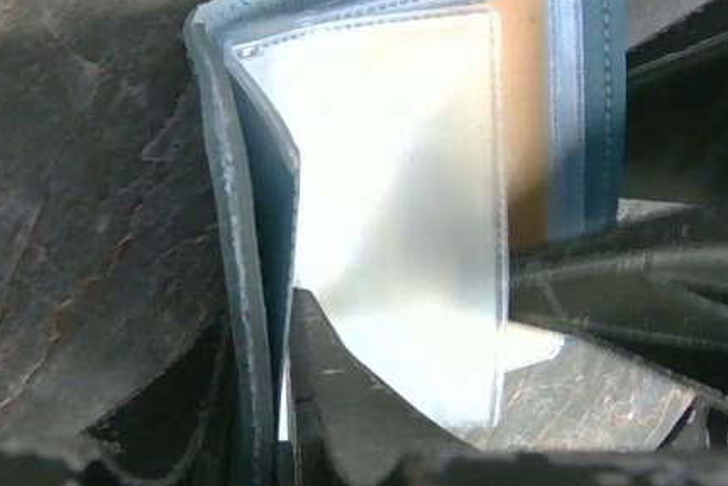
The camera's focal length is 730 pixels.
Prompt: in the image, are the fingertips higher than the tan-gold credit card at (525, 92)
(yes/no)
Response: No.

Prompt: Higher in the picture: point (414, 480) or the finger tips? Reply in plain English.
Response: The finger tips are higher in the picture.

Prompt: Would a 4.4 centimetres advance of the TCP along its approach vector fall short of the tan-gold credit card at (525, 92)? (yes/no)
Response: No

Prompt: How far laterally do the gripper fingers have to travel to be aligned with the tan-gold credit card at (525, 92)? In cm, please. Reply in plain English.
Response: The horizontal offset in the image from the tool tip to the tan-gold credit card at (525, 92) is 5.2 centimetres to the right.

